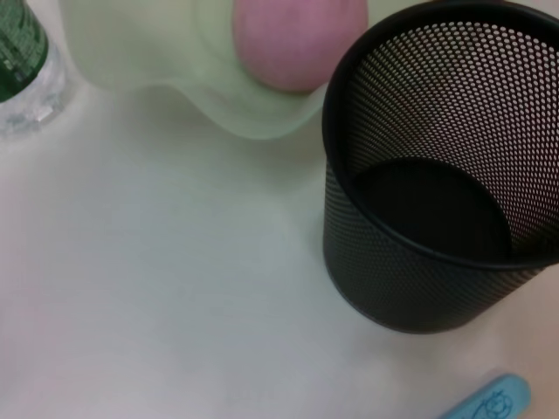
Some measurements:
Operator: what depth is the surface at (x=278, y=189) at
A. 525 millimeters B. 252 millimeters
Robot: B
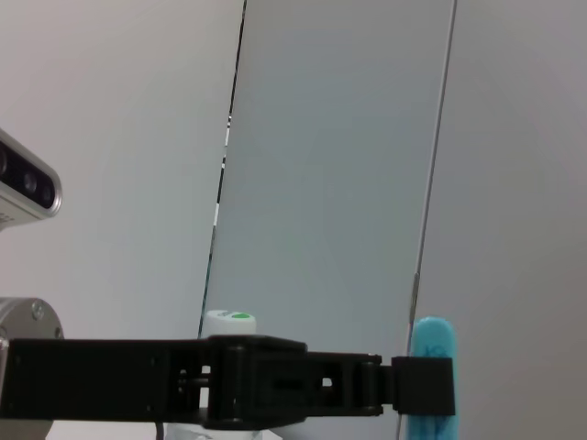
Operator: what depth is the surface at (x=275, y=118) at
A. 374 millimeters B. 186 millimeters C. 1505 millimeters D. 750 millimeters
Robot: D
